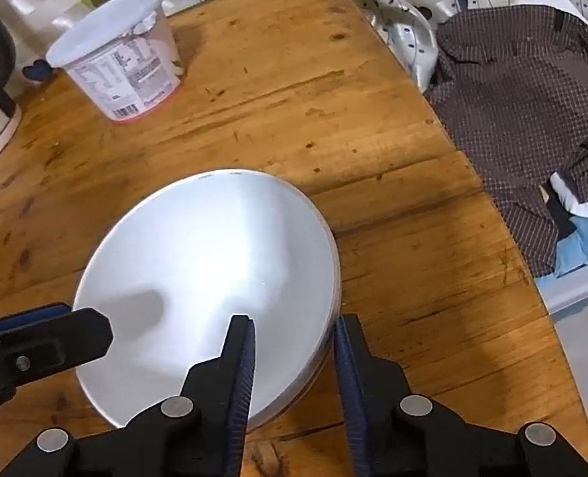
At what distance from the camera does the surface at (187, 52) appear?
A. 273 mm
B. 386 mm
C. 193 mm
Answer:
B. 386 mm
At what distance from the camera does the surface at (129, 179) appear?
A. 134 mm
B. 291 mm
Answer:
B. 291 mm
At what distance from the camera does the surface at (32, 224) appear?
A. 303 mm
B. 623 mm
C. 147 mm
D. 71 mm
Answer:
A. 303 mm
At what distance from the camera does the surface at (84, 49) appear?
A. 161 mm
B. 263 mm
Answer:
B. 263 mm
